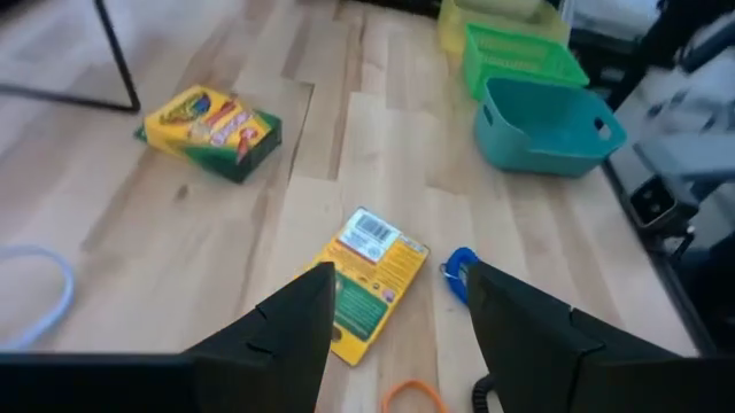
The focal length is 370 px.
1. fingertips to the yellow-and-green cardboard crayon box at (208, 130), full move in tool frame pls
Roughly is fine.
Left: 155 millimeters, up: 10 millimeters, forward: 236 millimeters.
